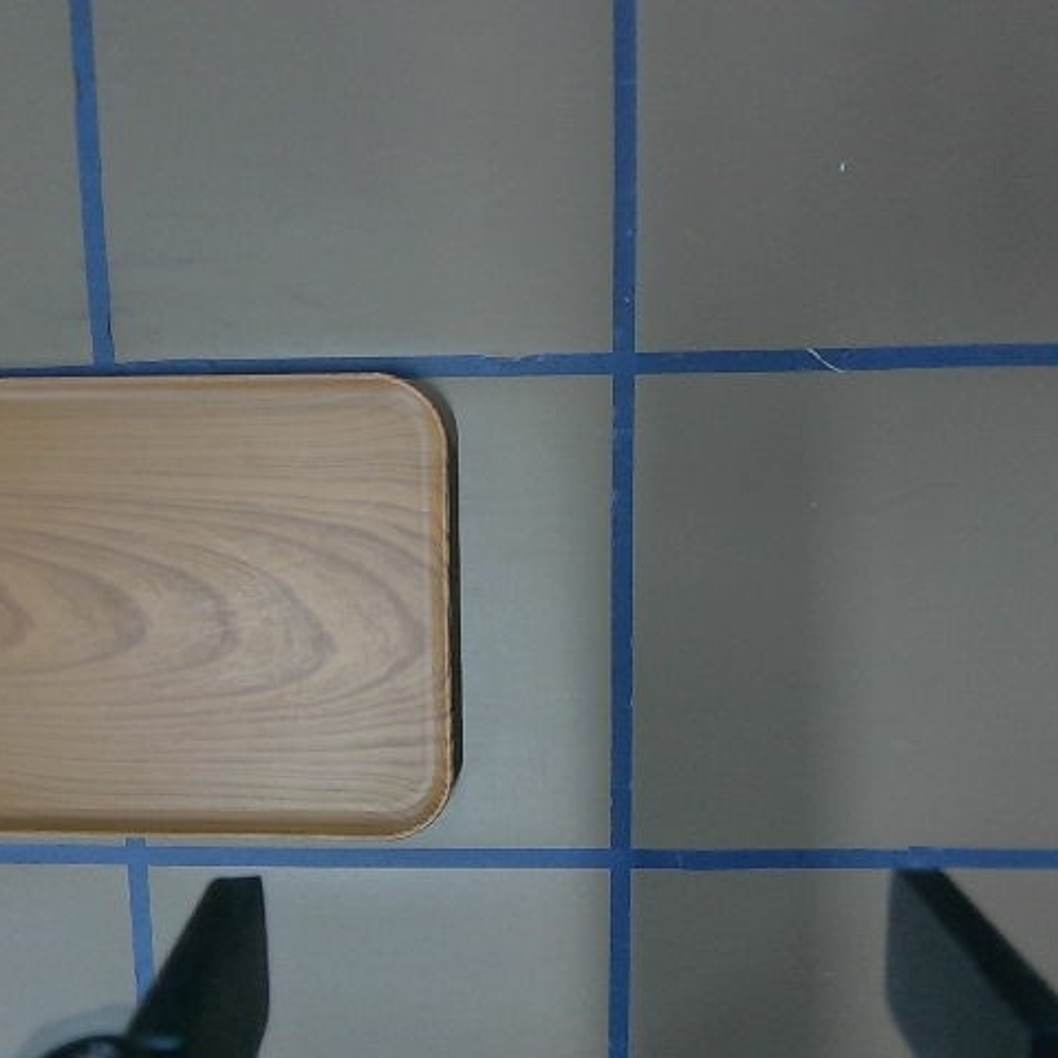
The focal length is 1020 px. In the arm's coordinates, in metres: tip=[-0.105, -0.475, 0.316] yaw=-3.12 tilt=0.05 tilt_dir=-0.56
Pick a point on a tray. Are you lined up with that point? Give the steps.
Tray: at (120, 605)
Spot straight below the gripper: (551, 594)
Gap right in the picture ~ -0.209 m
Gap up in the picture ~ -0.001 m
Picture right, in the arm's axes = (cos(yaw), sin(yaw)) = (cos(-3.12), sin(-3.12)) = (-1.000, -0.022)
Picture up, in the arm's axes = (-sin(yaw), cos(yaw)) = (0.022, -1.000)
Move = gap right * picture right + gap up * picture up = -0.209 * (-1.000, -0.022) + (-0.001) * (0.022, -1.000) = (0.209, 0.006) m
New position = tip + move = (-0.105, -0.475) + (0.209, 0.006) = (0.104, -0.469) m
Length of the move = sqrt(0.209**2 + 0.006**2) = 0.209 m
Lined up (within 0.02 m)? 0.209 >= 0.02, so no
